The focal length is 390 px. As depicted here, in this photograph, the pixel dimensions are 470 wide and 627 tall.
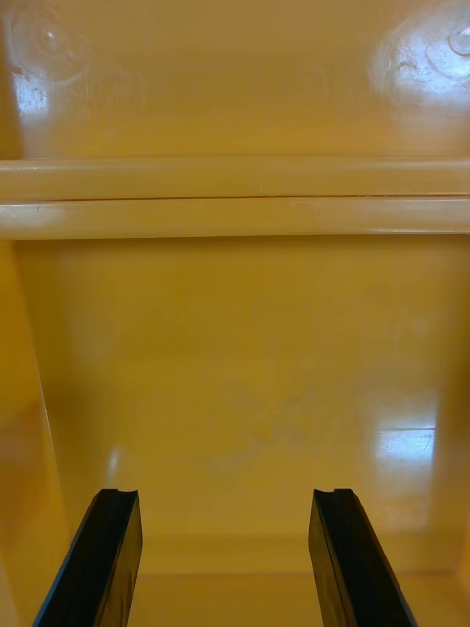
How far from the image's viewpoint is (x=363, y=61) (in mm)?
195

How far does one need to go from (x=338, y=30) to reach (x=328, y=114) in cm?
3.8

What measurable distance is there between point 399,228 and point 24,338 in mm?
210

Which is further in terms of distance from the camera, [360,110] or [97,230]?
[360,110]

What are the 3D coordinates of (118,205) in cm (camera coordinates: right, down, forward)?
(-4.3, -4.3, 15.3)

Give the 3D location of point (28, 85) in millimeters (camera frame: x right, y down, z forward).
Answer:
(-101, -116, 195)

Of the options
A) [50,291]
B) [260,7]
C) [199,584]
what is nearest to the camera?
[260,7]

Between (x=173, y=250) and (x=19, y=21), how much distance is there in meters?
0.133

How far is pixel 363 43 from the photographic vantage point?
0.631ft

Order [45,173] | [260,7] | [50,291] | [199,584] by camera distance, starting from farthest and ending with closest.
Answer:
[199,584], [50,291], [260,7], [45,173]

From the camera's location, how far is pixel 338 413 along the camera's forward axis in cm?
25.8

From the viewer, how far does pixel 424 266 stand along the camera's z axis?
0.747ft

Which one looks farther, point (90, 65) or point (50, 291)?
point (50, 291)

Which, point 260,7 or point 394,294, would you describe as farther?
point 394,294

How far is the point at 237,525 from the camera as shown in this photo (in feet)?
0.932

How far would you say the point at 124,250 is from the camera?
22.1 centimetres

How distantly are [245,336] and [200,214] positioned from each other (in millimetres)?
103

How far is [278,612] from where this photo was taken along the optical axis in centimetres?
27.8

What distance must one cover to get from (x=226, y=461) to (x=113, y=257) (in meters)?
0.157

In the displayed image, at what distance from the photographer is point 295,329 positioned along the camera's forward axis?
0.782 feet

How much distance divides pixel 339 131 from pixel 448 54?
0.065 metres

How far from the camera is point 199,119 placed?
0.202 metres

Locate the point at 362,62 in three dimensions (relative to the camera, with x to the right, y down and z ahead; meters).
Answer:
(0.069, -0.128, 0.195)
